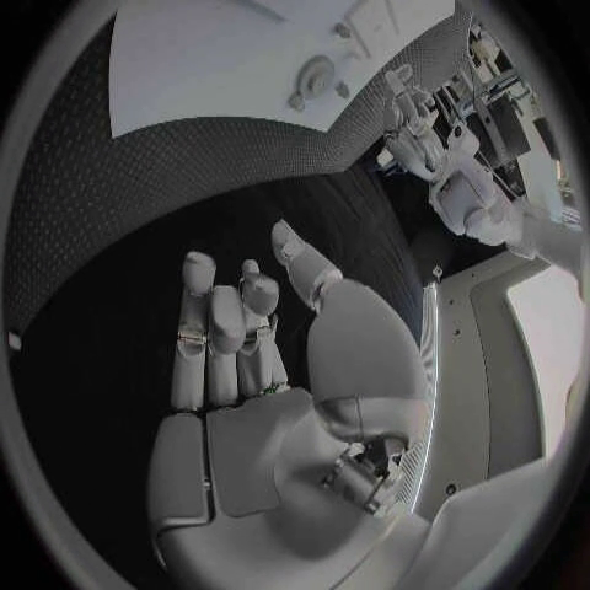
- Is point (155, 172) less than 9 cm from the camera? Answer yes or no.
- no
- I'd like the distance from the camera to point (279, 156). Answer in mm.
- Approximately 310 mm.
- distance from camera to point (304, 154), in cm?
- Estimated at 35.7 cm.
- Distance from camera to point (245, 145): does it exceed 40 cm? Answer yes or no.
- no
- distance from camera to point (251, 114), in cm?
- The camera is 17.2 cm from point (251, 114).
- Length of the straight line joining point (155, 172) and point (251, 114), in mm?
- approx 140 mm
